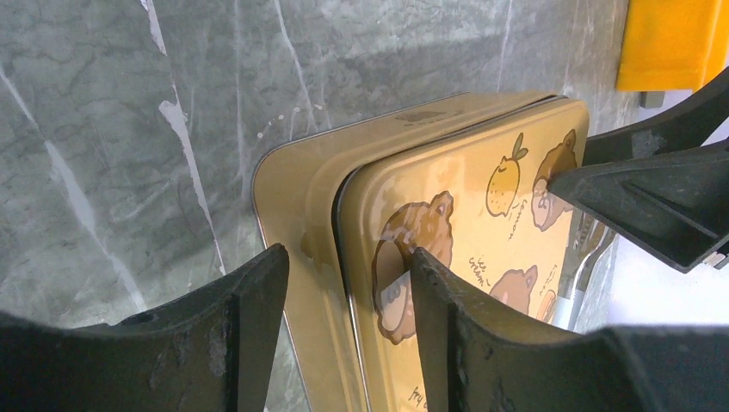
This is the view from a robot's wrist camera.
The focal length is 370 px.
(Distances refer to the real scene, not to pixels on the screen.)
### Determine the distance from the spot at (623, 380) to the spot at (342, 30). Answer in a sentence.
The spot at (342, 30) lies at a distance from the spot at (623, 380) of about 18.2 centimetres.

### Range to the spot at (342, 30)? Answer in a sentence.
From the viewpoint of this photo, the spot at (342, 30) is 18.0 centimetres away.

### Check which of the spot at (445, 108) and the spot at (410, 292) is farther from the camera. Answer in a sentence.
Ranking the spot at (445, 108) and the spot at (410, 292) by depth, the farther comes out as the spot at (445, 108).

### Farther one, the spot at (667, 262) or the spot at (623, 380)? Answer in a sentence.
Of the spot at (667, 262) and the spot at (623, 380), the one with the larger depth is the spot at (667, 262).

